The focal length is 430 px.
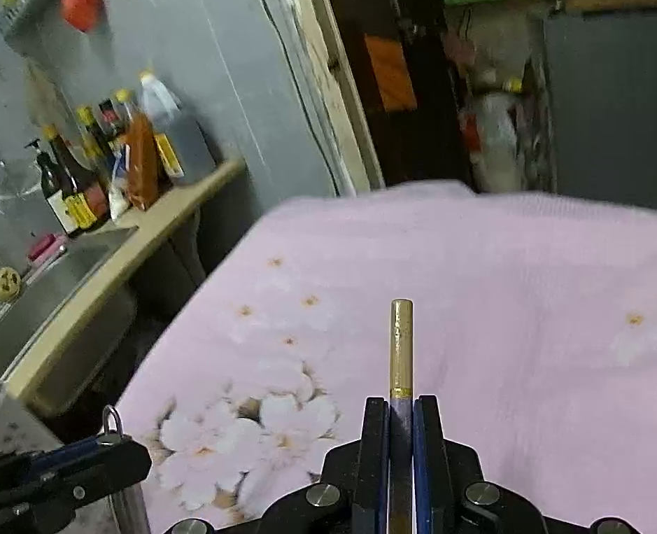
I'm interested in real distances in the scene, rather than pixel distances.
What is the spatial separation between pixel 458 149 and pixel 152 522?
4.856 ft

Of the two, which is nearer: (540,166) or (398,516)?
(398,516)

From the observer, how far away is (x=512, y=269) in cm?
32.6

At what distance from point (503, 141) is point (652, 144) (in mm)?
697

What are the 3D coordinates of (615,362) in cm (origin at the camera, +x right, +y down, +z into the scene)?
(18.2, 6.0, 22.6)

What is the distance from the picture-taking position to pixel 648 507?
0.487 ft

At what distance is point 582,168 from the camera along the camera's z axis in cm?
89.5

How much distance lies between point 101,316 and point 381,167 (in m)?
0.610

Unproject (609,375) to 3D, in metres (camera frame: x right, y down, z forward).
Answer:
(0.174, 0.066, 0.220)

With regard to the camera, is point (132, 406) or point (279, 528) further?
point (132, 406)

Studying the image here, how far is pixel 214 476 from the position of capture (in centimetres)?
26.9

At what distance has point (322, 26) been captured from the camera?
642 mm

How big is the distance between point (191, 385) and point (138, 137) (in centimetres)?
60.9

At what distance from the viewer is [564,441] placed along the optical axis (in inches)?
7.92

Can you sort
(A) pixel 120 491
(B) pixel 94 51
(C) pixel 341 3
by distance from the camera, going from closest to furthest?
(A) pixel 120 491, (C) pixel 341 3, (B) pixel 94 51

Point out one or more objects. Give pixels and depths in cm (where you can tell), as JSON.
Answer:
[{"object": "steel sink", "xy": [40, 312]}, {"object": "open doorway", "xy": [495, 39], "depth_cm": 160.3}, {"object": "slim chopstick", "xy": [401, 340], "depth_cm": 12.5}]

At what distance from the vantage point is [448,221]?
0.392 meters

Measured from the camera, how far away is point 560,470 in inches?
7.44
